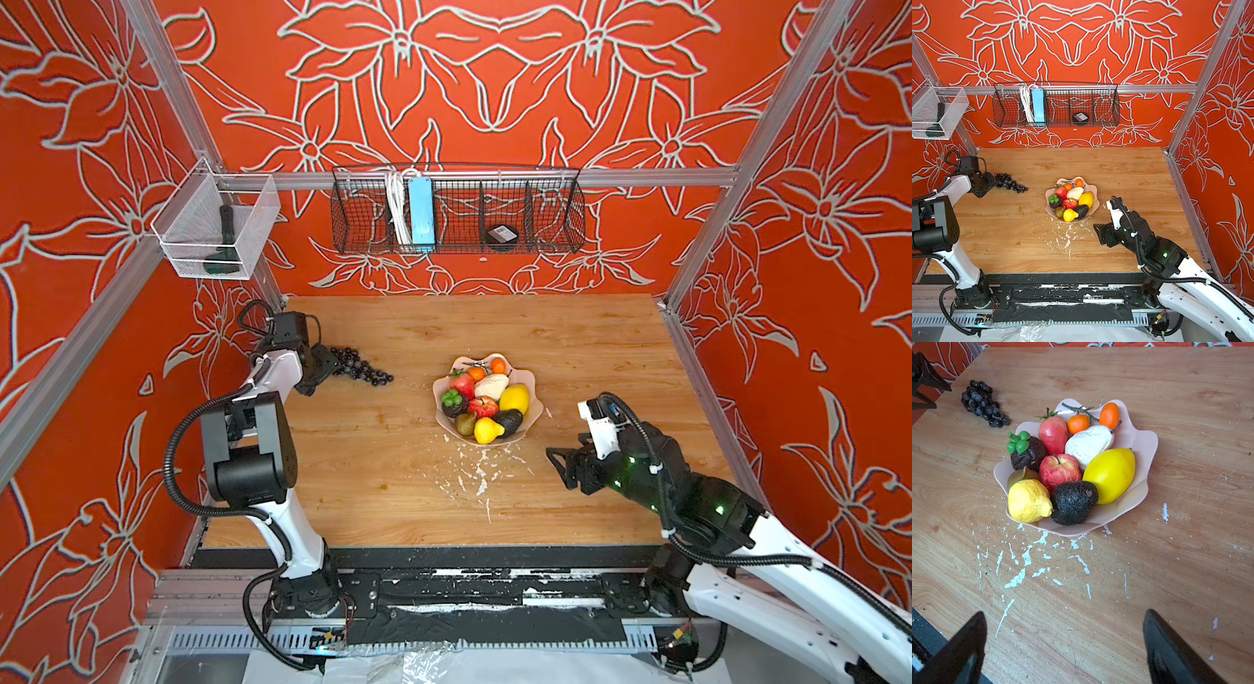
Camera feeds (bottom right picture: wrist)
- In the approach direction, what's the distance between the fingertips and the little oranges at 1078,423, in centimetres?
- 30.5 cm in the pointing direction.
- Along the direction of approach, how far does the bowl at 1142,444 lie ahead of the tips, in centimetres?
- 24.9 cm.
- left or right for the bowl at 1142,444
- Hmm, right.
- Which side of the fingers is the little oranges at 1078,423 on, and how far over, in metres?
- From here, 0.027 m right.
